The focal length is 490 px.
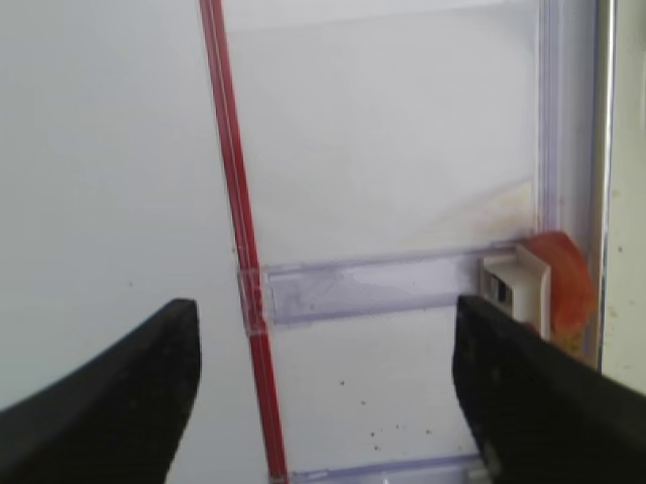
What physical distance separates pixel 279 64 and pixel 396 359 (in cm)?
17.8

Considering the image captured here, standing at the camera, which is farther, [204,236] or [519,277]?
[204,236]

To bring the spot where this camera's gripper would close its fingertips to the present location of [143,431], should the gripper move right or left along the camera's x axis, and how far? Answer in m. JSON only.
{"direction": "left", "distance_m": 0.033}

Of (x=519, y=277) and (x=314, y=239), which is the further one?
(x=314, y=239)

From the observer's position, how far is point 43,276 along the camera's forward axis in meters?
0.273

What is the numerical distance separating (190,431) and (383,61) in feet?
0.787

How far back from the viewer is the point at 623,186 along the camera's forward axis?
10.48 inches

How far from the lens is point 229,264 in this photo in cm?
27.4

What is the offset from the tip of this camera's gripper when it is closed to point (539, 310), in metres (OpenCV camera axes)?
(0.100, 0.015, 0.112)

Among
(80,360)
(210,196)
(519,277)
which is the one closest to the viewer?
(519,277)

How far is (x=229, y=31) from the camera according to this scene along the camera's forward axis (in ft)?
0.803

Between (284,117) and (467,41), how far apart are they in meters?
0.099

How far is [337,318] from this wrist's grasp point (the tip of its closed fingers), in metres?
0.166

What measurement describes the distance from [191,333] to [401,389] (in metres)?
0.212

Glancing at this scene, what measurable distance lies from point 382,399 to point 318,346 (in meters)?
0.052

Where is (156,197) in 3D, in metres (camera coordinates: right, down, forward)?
(-0.089, -0.012, 0.264)

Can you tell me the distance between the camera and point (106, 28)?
0.243m

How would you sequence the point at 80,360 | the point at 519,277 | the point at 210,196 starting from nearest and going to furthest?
the point at 519,277 → the point at 210,196 → the point at 80,360

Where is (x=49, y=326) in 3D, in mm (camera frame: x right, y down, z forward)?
(-154, 60, 280)

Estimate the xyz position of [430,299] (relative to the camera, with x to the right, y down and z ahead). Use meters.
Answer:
(0.061, 0.046, 0.283)

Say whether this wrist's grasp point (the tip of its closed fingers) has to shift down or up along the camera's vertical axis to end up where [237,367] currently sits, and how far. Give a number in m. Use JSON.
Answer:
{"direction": "down", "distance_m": 0.059}

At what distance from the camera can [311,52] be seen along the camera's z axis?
24.8 centimetres

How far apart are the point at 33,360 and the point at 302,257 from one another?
0.543 ft

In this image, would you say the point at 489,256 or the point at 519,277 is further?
the point at 489,256

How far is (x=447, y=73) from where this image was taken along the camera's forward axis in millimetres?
252

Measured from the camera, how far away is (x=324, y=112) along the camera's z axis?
0.255 m

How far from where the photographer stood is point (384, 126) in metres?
0.258
